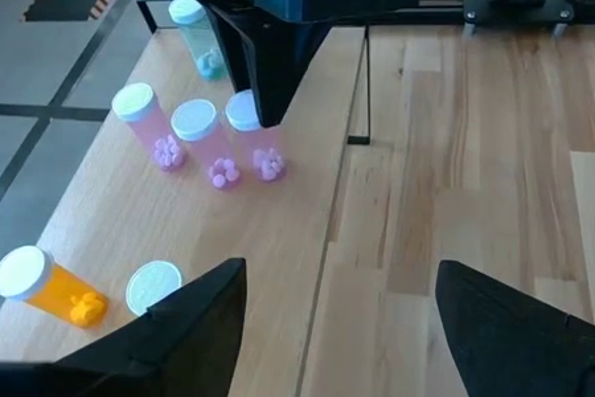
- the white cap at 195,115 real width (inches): 1.0
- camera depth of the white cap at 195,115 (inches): 9.8
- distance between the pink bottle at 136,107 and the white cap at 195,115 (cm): 4.2
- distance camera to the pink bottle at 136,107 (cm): 26.1
